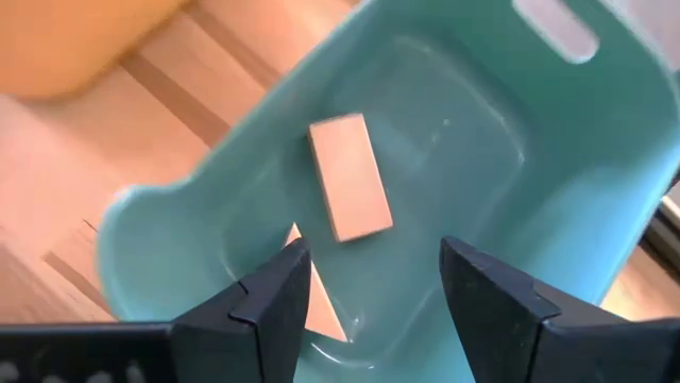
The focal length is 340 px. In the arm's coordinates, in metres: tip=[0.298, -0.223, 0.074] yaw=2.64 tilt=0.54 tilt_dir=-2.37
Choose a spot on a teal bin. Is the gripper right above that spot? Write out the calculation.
Teal bin: pixel (553, 192)
Where the gripper would land: (341, 250)
Error right in the picture ~ 0.113 m
Error up in the picture ~ 0.031 m
Picture right, in the arm's axes = (cos(yaw), sin(yaw)) = (cos(2.64), sin(2.64)) = (-0.877, 0.481)
Picture up, in the arm's axes = (-sin(yaw), cos(yaw)) = (-0.481, -0.877)
Move = error right * picture right + error up * picture up = 0.113 * (-0.877, 0.481) + 0.031 * (-0.481, -0.877) = (-0.114, 0.027) m
Target = tip + move = (0.298, -0.223) + (-0.114, 0.027) = (0.184, -0.196) m
Length of the move = sqrt((-0.114)**2 + 0.027**2) = 0.117 m
Lined up (within 0.02 m)? 0.117 >= 0.02, so no
